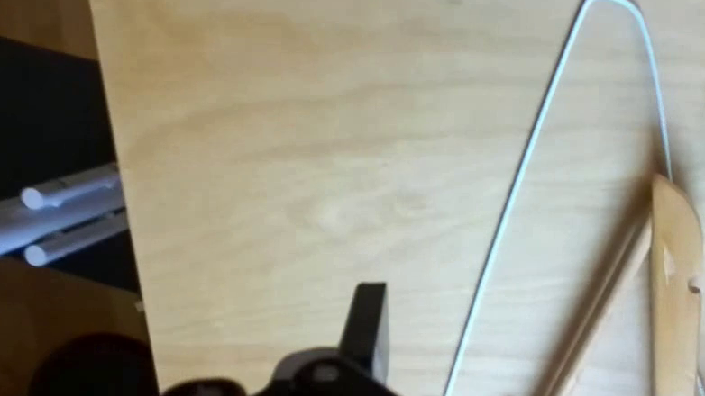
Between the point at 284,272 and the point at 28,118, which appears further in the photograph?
the point at 28,118

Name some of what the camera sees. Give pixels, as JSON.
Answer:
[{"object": "thin wire hanger", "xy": [518, 172]}]

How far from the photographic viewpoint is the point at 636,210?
283 mm

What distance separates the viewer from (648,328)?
29.4 centimetres

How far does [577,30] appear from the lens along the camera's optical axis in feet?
0.896

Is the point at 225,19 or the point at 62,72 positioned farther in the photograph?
the point at 62,72

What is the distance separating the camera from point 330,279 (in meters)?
0.335

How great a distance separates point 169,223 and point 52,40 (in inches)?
39.10

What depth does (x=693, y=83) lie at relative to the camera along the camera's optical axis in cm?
26.4

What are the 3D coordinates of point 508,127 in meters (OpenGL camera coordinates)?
(0.070, 0.032, -0.291)

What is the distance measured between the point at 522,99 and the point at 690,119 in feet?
0.236

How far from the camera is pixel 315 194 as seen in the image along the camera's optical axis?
12.83 inches

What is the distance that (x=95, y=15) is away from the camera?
0.334 meters

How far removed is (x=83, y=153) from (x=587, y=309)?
3.613ft

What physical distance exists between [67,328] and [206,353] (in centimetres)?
106.7

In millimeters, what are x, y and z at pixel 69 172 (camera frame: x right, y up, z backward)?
(-487, 43, -1239)

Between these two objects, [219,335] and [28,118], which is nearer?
[219,335]

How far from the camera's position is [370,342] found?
0.126 m
